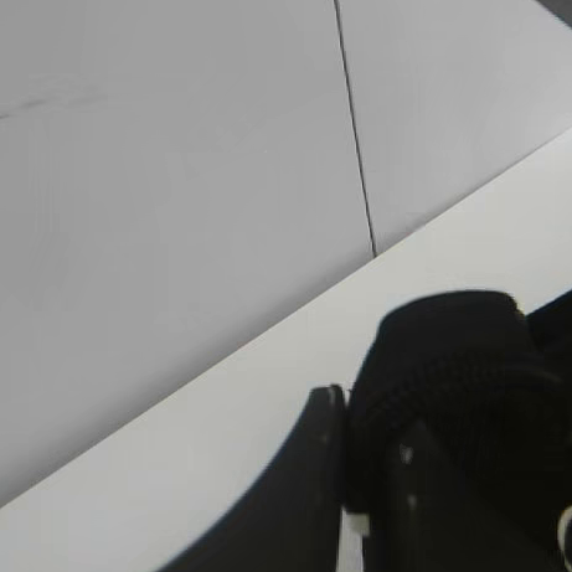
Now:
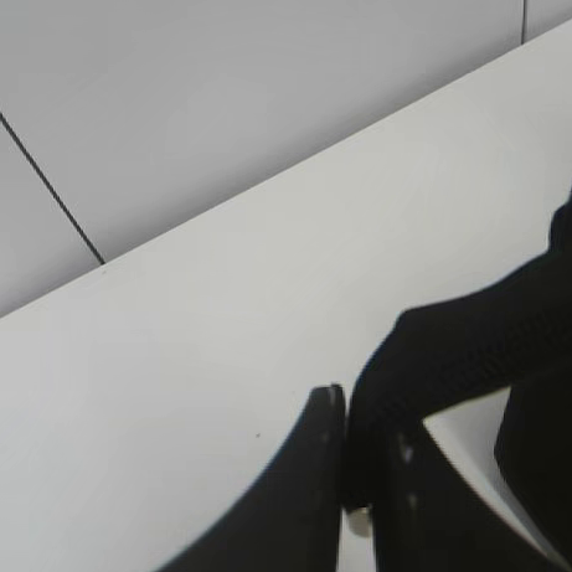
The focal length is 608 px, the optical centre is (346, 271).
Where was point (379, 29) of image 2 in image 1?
[241, 263]
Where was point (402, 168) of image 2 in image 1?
[274, 384]
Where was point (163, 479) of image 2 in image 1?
out of view
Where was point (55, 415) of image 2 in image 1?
out of view
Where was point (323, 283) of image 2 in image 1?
[200, 518]
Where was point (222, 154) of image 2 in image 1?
[95, 393]
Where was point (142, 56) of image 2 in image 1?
[8, 316]
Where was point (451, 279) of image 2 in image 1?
hidden
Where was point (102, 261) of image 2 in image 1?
out of view
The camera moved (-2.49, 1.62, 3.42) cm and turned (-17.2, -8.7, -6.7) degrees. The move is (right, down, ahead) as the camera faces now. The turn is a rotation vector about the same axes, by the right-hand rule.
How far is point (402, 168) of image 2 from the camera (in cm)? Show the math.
Same point in image 1: (274, 384)
Lens distortion: small
Corrected for the turn = (274, 384) rotated by (17.2, 8.7, 6.7) degrees = (366, 196)
Disparity in x = 366 − 402 = -36 px
Pixels from centre = 366 − 346 = 20 px
Depth = (focal length × move right − pixels from centre × move ahead) / disparity = (608 × (-2.49) − 20 × 3.42) / (-36) = (-1513.92 − 68.4) / (-36) = -1582.32 / (-36) = 44.0 cm
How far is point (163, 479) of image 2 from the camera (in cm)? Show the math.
Same point in image 1: out of view, so can't triangulate
Estimated depth ≈ 30.4 cm
